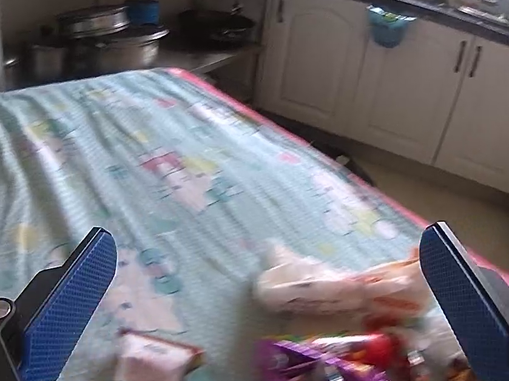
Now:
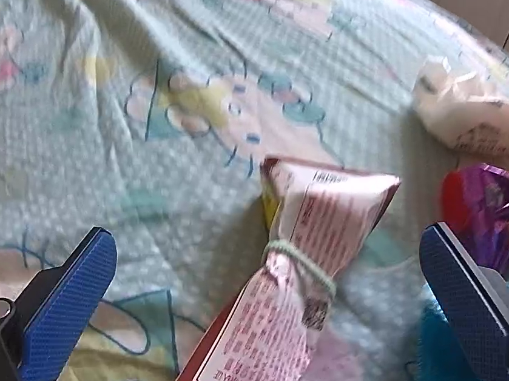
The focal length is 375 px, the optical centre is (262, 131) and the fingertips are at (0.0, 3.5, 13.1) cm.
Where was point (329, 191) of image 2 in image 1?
[149, 357]
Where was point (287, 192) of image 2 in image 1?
[123, 355]
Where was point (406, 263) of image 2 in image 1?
out of view
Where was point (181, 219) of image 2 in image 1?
[75, 359]
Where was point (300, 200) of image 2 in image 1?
[131, 360]
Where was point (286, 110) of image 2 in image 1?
[154, 282]
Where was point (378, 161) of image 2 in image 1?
[215, 324]
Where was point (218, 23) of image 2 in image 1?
[117, 198]
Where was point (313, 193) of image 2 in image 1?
[139, 357]
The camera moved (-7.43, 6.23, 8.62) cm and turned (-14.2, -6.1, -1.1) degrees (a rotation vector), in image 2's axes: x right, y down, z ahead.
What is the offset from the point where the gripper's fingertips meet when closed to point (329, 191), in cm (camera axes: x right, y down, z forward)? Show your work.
Match in image 1: (149, 357)
Lens distortion: too large to triangulate
Depth by eye ≈ 13.9 cm
Right of the camera = (x − centre x) × depth / focal length = (329 − 262) × 13.9 / 375 = 2.5 cm
Down from the camera = (y − centre y) × depth / focal length = (191 − 131) × 13.9 / 375 = 2.2 cm
Offset = (right, down, depth) − fingertips = (2.5, 2.2, 13.9) − (0.0, 3.5, 13.1) = (2.5, -1.3, 0.8) cm
Would closing now pinch that exact spot? maybe
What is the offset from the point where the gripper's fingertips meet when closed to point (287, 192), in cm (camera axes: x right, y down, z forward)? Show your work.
Match in image 1: (123, 355)
Lens distortion: too large to triangulate
Depth by eye ≈ 13.8 cm
Right of the camera = (x − centre x) × depth / focal length = (287 − 262) × 13.8 / 375 = 0.9 cm
Down from the camera = (y − centre y) × depth / focal length = (192 − 131) × 13.8 / 375 = 2.2 cm
Offset = (right, down, depth) − fingertips = (0.9, 2.2, 13.8) − (0.0, 3.5, 13.1) = (0.9, -1.3, 0.7) cm
Would closing now pinch that exact spot? maybe
